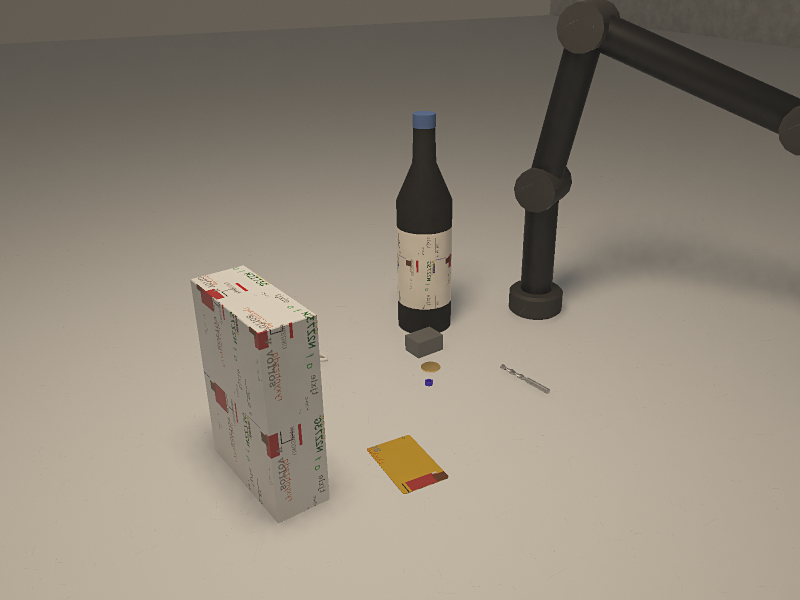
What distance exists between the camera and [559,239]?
1.385 m

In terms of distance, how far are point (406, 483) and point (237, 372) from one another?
21.0 cm

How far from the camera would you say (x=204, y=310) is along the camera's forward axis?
2.360 feet

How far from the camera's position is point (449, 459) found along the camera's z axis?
0.798 metres

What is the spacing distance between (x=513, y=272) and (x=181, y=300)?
21.19 inches

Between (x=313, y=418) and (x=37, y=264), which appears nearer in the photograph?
(x=313, y=418)

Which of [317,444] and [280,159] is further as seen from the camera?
[280,159]

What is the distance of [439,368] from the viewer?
3.167 ft

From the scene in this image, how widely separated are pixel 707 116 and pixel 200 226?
65.13 inches

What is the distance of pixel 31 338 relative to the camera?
3.483ft

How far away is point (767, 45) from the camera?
3872 millimetres

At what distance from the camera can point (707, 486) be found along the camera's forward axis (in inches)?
29.60

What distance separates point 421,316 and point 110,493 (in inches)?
18.24

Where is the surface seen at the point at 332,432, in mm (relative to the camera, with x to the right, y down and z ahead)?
(-76, 150, 845)

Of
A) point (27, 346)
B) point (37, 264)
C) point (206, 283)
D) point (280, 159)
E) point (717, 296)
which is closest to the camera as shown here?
point (206, 283)

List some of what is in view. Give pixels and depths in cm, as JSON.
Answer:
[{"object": "bottle", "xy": [424, 236], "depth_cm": 99.0}, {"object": "card", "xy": [407, 464], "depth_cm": 79.0}]

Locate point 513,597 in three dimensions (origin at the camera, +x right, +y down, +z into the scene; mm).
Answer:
(95, 249, 628)

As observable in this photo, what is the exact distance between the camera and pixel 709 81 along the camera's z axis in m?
0.889
